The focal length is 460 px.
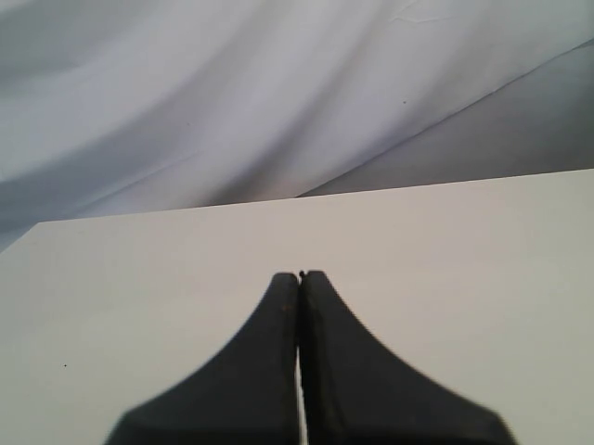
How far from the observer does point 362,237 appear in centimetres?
57.0

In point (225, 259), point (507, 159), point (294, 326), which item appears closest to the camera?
point (294, 326)

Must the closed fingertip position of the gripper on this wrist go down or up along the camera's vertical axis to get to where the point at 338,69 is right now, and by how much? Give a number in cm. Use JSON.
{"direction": "up", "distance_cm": 29.2}

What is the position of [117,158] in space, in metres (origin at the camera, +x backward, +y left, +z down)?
(-0.973, 0.377, -0.091)

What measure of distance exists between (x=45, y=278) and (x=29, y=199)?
1.659 ft

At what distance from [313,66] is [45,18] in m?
0.514

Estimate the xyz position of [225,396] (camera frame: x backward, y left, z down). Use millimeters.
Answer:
(-62, 9, 26)

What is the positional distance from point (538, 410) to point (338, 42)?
724 millimetres

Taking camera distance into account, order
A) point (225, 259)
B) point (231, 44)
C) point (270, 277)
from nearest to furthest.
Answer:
point (270, 277)
point (225, 259)
point (231, 44)

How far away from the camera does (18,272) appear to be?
1.995 ft

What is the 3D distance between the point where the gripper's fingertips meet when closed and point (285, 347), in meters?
0.041

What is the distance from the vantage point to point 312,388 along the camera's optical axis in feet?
0.286

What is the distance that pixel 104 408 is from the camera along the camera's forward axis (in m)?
0.370

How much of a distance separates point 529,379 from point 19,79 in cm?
101.1

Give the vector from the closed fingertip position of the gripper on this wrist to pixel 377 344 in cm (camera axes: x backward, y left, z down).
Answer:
(3.8, -1.3, -0.6)

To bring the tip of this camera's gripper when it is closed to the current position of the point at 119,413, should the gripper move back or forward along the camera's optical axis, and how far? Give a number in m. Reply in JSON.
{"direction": "forward", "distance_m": 0.244}

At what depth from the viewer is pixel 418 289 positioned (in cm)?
45.8

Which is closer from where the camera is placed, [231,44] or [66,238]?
[66,238]

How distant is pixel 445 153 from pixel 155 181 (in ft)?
2.056

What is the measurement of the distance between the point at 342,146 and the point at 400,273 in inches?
19.84

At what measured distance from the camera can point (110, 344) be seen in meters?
0.443

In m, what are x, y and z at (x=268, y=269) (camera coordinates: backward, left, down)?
(-0.529, 0.031, 0.078)

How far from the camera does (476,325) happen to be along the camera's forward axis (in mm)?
401

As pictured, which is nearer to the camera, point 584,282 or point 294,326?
point 294,326

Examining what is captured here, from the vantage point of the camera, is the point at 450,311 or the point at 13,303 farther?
the point at 13,303

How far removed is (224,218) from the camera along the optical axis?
2.225 feet

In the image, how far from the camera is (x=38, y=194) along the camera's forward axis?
996 millimetres
